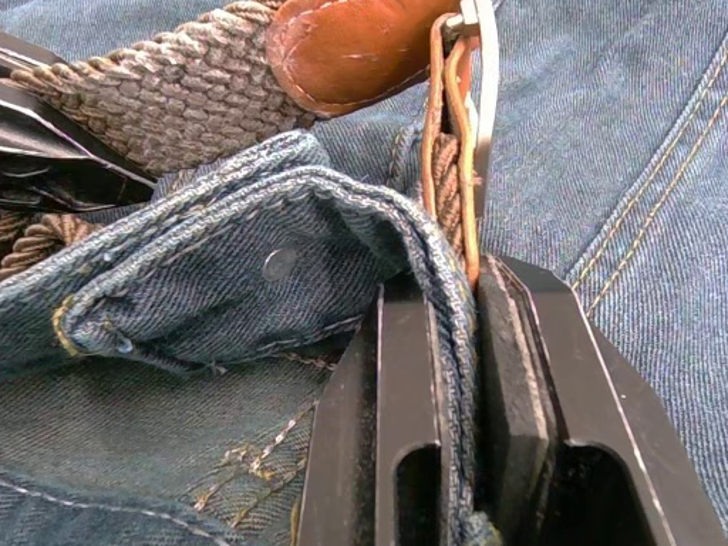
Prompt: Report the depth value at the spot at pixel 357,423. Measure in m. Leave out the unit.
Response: 0.063

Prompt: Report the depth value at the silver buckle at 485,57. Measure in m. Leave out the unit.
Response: 0.095

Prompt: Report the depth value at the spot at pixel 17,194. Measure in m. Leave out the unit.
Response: 0.111

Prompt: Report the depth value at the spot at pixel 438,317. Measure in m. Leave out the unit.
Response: 0.072

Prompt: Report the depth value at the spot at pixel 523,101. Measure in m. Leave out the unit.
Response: 0.146

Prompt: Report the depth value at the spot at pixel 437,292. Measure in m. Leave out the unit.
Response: 0.073

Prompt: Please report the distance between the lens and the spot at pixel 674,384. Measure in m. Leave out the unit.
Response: 0.091

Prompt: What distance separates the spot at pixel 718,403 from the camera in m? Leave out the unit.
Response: 0.088

